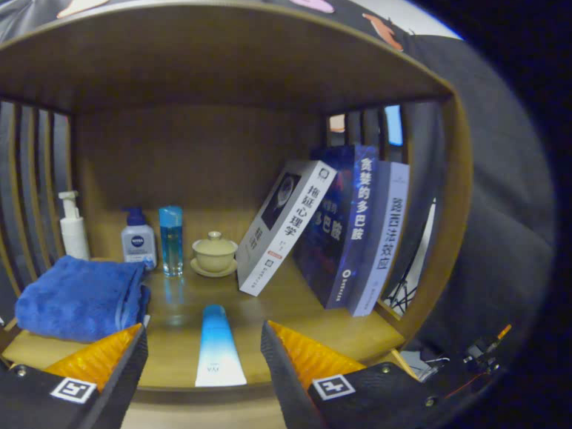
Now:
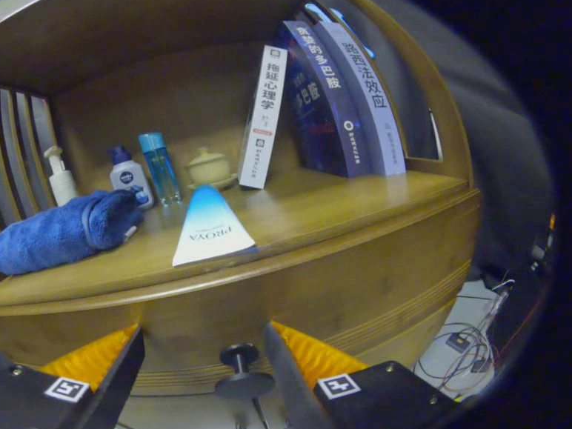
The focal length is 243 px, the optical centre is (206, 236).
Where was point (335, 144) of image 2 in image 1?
[328, 280]
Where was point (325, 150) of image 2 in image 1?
[318, 276]
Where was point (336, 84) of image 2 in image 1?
[359, 236]
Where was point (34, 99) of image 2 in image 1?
[56, 118]
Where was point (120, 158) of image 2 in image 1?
[135, 221]
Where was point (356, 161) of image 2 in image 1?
[337, 299]
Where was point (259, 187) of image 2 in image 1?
[254, 295]
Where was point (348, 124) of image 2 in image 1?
[347, 273]
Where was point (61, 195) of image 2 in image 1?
[71, 244]
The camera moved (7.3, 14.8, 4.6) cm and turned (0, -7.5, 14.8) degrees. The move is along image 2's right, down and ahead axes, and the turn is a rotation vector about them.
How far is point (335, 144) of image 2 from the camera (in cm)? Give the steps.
Match in image 1: (328, 280)
Lens distortion: too large to triangulate
Estimated depth ≈ 24.7 cm
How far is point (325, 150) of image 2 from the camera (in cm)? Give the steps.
Match in image 1: (318, 276)
Lens distortion: too large to triangulate
Estimated depth ≈ 28.3 cm
